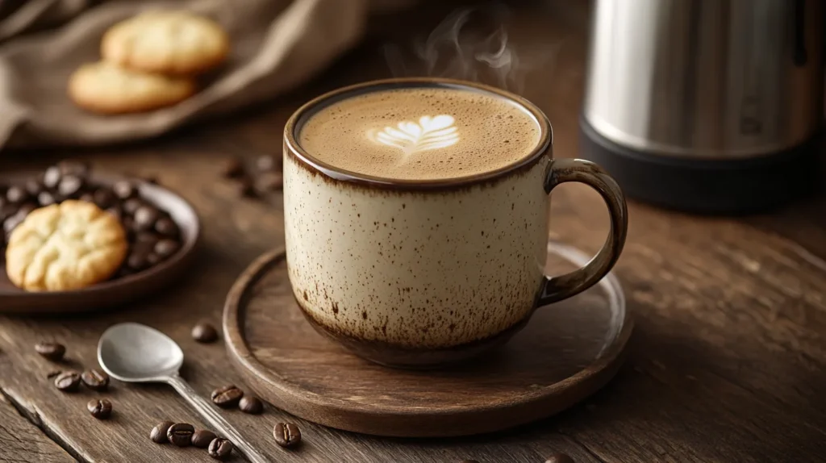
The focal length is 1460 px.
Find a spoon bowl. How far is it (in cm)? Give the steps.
Position in the image: (139, 354)
Edge pixels: (98, 346), (182, 362)
Size in the image = sqrt((182 - 98)^2 + (362 - 346)^2) = 86 px
Physical size ≈ 3.1 cm
Depth = focal length * physical size / size in the image = 1460 * 3.1 / 86 = 52.6 cm
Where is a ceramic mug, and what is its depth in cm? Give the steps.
Position in the image: (429, 244)
Edge pixels: (288, 252), (623, 237)
Size in the image = sqrt((623 - 288)^2 + (252 - 237)^2) = 335 px
Physical size ≈ 10.9 cm
Depth = focal length * physical size / size in the image = 1460 * 10.9 / 335 = 47.5 cm
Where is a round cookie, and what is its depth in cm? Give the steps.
Position in the image: (167, 43)
Edge pixels: (101, 42), (228, 43)
Size in the image = sqrt((228 - 101)^2 + (43 - 42)^2) = 127 px
Physical size ≈ 6.3 cm
Depth = focal length * physical size / size in the image = 1460 * 6.3 / 127 = 72.4 cm
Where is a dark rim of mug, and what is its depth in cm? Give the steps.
Position in the image: (396, 85)
Edge pixels: (284, 132), (552, 132)
Size in the image = 552 - 284 = 268 px
Physical size ≈ 8.9 cm
Depth = focal length * physical size / size in the image = 1460 * 8.9 / 268 = 48.5 cm
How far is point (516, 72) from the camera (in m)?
0.78
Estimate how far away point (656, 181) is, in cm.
62.5
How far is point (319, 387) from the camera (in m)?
0.49
